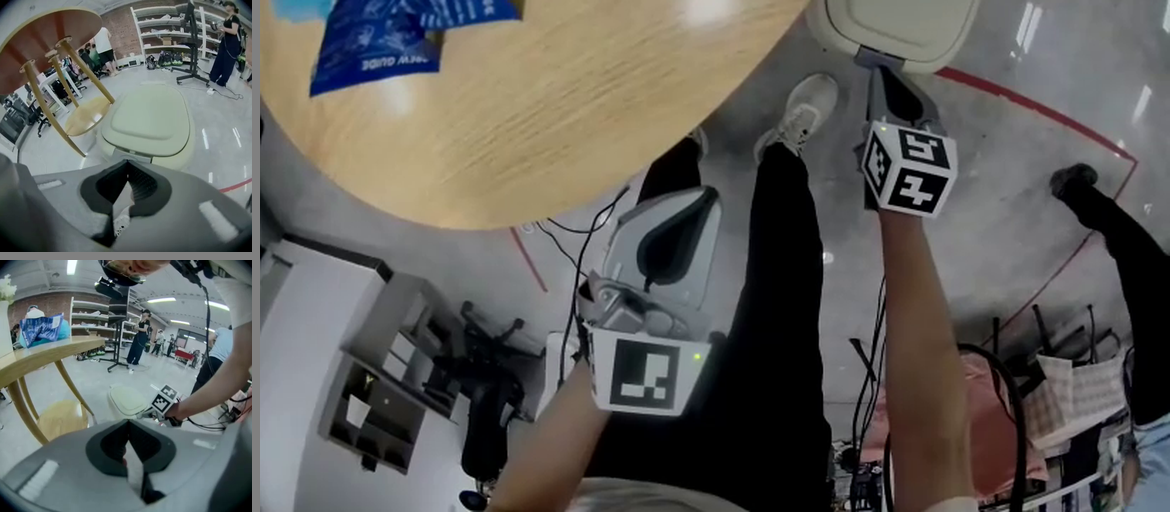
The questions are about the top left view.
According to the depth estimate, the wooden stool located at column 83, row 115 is 47.2 cm from the camera.
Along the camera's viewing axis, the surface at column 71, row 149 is 68.2 cm out.
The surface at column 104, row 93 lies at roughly 42.1 cm from the camera.
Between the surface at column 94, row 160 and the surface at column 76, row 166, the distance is 19.8 cm.
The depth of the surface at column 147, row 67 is 160.7 cm.
